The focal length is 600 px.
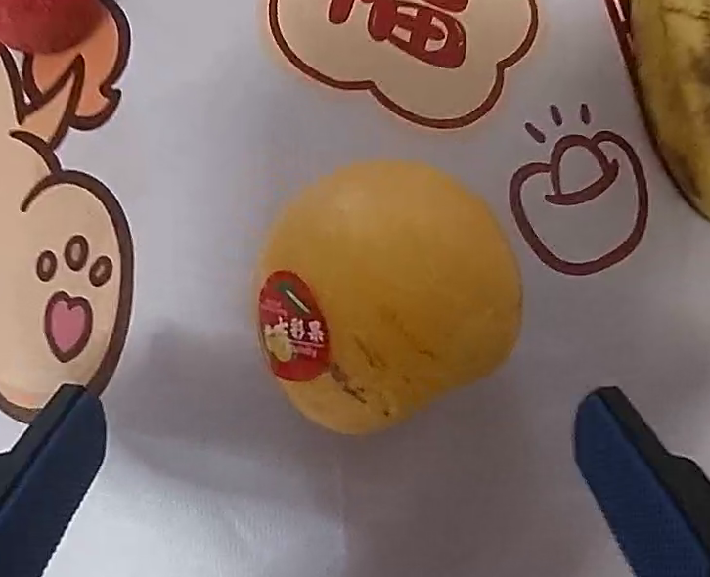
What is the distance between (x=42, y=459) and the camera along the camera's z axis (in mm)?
87

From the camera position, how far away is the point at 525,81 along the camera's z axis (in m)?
0.160

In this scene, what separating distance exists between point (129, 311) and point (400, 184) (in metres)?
0.076

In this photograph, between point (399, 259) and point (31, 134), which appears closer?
point (399, 259)

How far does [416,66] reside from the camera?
15.7 cm

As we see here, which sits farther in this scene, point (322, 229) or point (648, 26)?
point (648, 26)

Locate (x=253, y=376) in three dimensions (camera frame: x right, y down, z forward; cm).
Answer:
(-2.4, 2.1, 14.4)

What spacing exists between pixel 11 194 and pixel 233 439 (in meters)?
0.088

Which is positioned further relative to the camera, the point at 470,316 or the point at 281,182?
the point at 281,182

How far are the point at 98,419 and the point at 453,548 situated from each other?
0.092m

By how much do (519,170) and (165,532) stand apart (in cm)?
13.2

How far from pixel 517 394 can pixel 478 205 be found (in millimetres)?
60

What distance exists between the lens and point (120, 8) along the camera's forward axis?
15.0 centimetres

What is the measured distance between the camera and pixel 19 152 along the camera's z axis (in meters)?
0.143

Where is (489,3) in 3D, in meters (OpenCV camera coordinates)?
(0.041, -0.084, 0.162)

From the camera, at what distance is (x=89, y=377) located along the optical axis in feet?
0.457

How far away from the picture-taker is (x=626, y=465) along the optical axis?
0.093m

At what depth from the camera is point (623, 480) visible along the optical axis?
0.307ft

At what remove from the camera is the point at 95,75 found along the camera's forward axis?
14.8cm

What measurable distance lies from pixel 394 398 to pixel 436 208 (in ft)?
0.113

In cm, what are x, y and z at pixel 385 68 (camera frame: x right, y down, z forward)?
(0.9, -5.9, 15.6)
